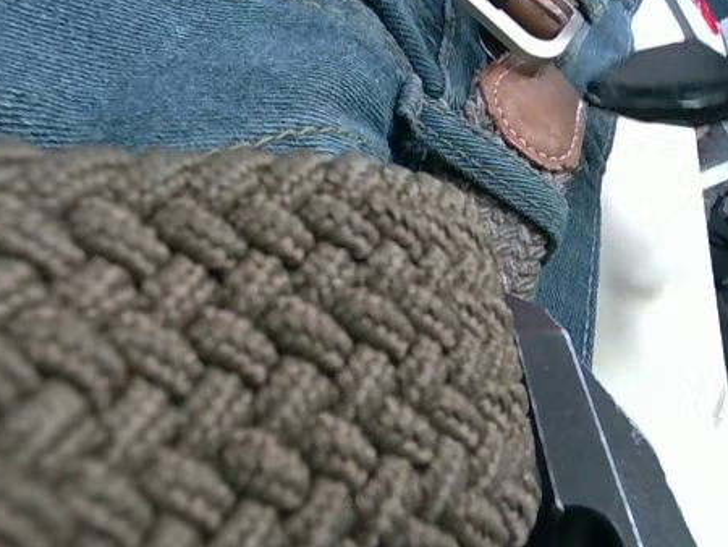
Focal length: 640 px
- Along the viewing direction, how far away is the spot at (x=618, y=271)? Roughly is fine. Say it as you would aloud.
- twenty-four centimetres
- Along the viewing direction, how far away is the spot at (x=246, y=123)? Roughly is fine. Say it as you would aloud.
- ten centimetres
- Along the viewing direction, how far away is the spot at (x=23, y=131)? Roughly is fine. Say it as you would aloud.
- nine centimetres
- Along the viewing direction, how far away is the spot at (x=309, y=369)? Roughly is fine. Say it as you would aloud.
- five centimetres
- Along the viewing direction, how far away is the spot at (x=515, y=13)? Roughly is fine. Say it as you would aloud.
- sixteen centimetres
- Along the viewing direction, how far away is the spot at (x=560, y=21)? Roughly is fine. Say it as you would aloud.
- seventeen centimetres
